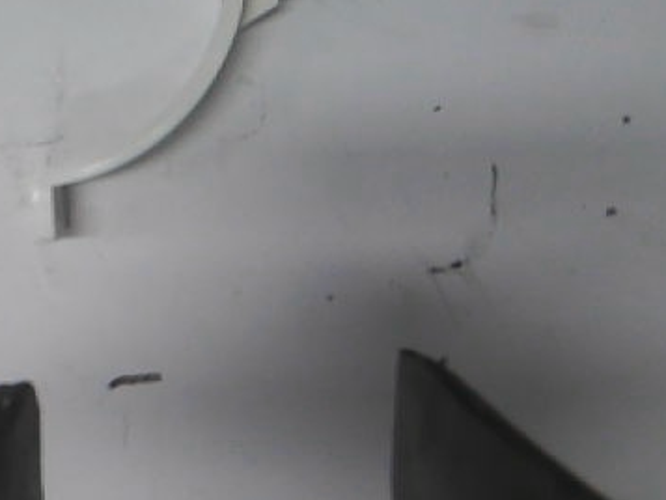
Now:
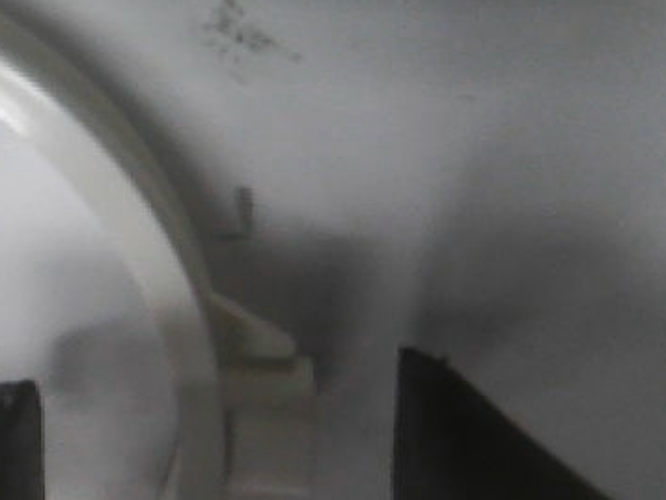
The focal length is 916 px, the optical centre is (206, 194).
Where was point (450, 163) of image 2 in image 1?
out of view
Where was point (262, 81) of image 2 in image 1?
out of view
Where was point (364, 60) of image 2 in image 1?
out of view
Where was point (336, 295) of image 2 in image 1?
out of view
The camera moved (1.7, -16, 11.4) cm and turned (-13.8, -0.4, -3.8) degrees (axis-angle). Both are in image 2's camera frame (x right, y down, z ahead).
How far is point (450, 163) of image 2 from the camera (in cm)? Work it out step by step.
Same point in image 1: out of view, so can't triangulate
Estimated depth ≈ 13.1 cm
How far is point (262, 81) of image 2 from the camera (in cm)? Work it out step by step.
Same point in image 1: out of view, so can't triangulate
Estimated depth ≈ 12.7 cm
